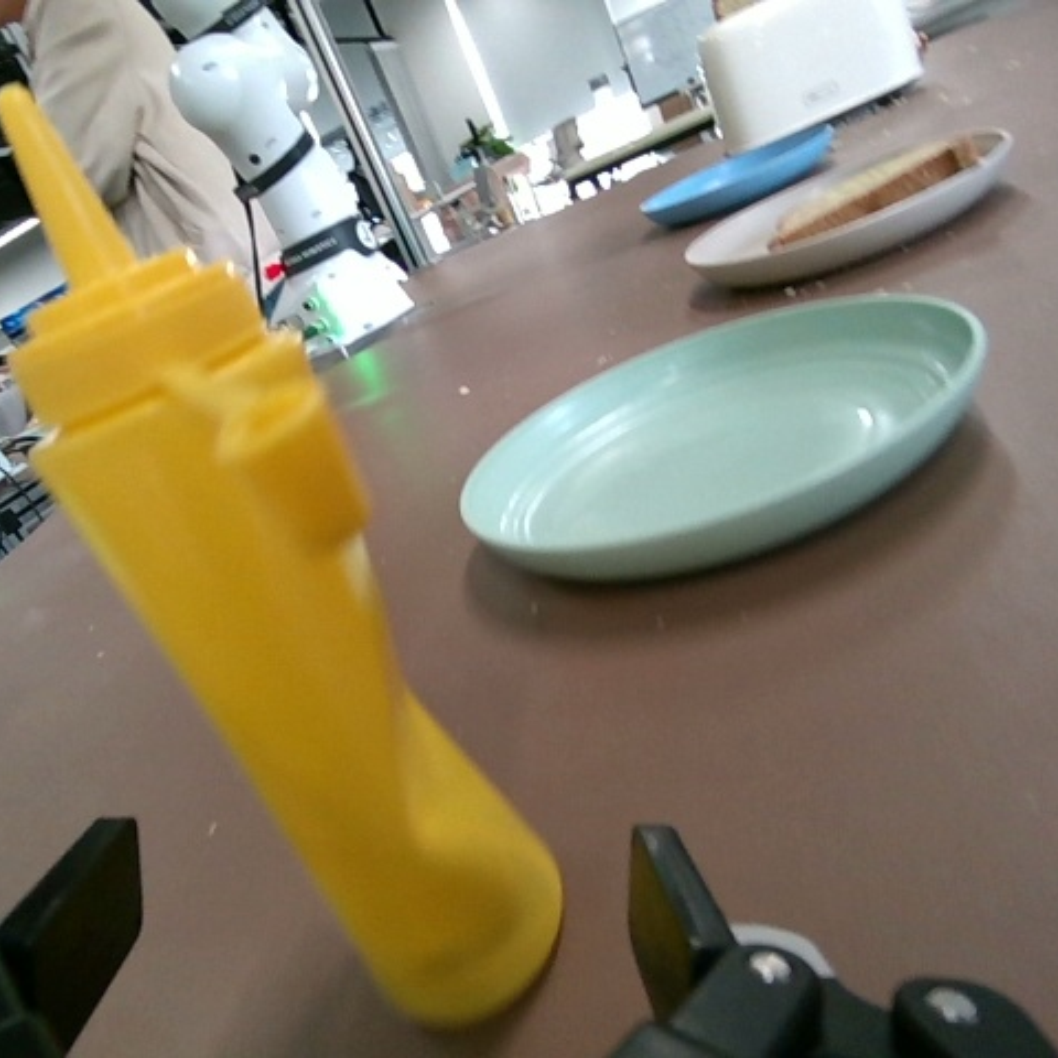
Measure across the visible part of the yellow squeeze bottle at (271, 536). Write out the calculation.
True span ≈ 3.8 cm
Edge pixels: (143, 623), (359, 478)
Span in the image = sqrt((359 - 143)^2 + (623 - 478)^2) = 260 px
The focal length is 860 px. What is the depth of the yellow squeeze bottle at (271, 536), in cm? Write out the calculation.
Depth = focal length * true span / span in the image = 860 * 3.8 / 260 = 12.6 cm
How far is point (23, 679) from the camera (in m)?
0.487
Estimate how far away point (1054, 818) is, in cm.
15.2
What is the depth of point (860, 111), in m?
1.023
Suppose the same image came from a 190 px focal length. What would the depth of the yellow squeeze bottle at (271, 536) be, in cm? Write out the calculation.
Depth = focal length * true span / span in the image = 190 * 3.8 / 260 = 2.8 cm
